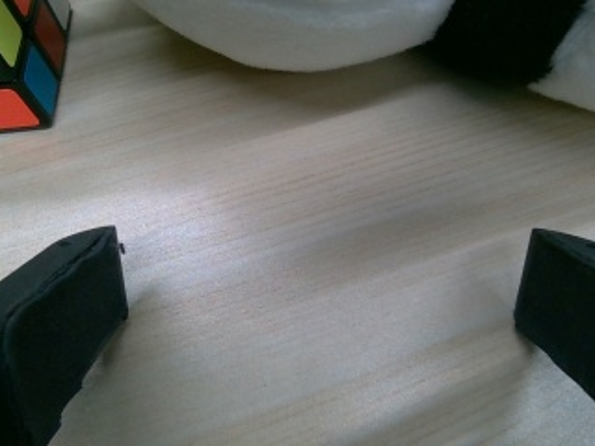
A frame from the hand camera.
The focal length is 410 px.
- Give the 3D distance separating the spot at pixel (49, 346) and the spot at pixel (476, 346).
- 8.8 centimetres
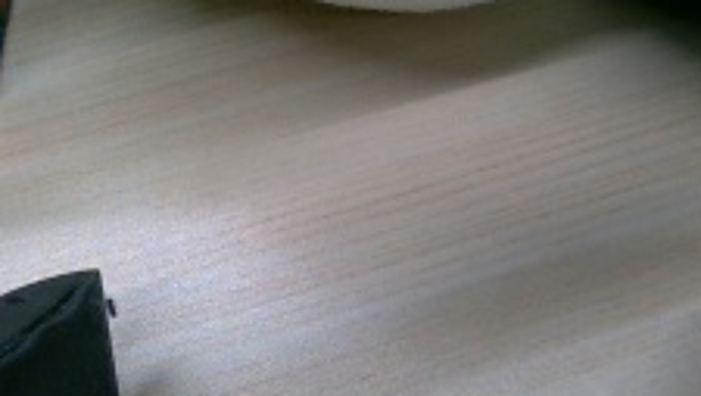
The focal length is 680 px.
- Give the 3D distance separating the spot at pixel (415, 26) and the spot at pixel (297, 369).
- 7.1 centimetres
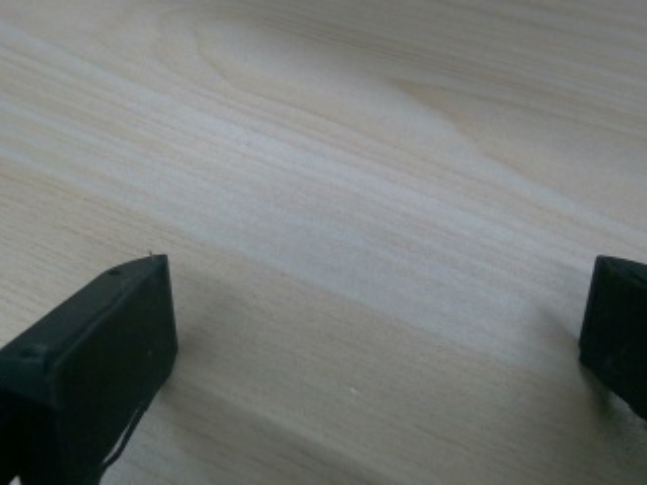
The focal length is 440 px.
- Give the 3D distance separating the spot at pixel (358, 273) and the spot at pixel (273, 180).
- 3.5 centimetres
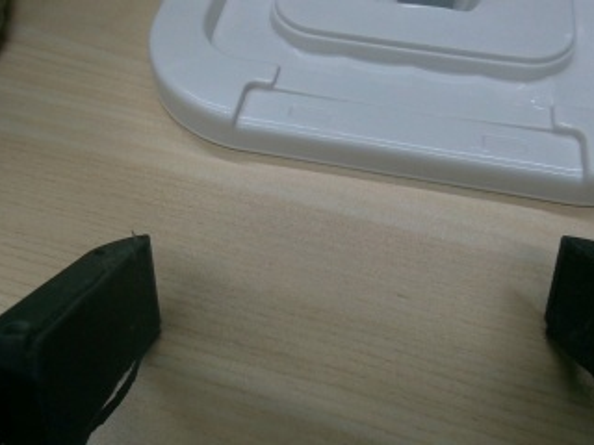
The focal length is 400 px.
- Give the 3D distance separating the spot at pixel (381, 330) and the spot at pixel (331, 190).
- 4.1 centimetres
